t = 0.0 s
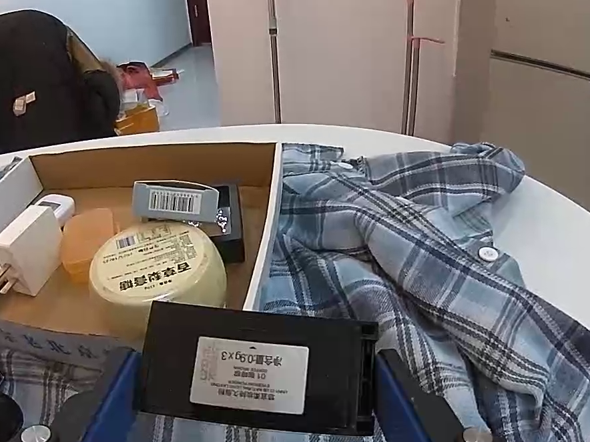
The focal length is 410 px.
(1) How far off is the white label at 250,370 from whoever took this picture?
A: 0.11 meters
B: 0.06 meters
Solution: A
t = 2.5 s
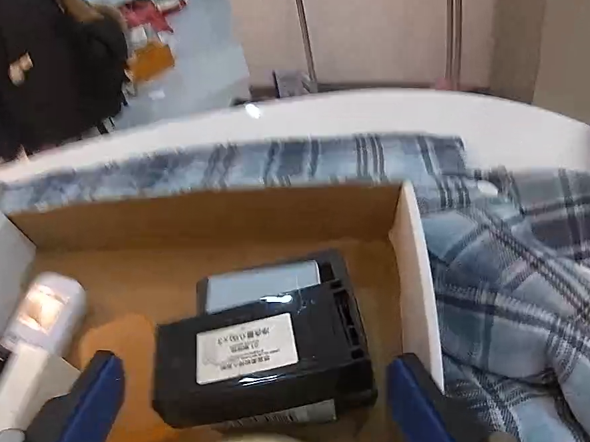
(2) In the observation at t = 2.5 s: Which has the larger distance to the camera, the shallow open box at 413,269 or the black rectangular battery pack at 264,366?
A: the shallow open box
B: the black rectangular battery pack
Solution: A
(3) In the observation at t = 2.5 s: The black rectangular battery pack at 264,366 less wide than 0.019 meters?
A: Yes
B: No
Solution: B
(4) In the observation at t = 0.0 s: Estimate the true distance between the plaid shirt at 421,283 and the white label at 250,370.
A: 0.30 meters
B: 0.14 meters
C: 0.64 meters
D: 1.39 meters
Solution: B
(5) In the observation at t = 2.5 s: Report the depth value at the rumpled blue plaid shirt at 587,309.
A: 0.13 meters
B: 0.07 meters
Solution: A
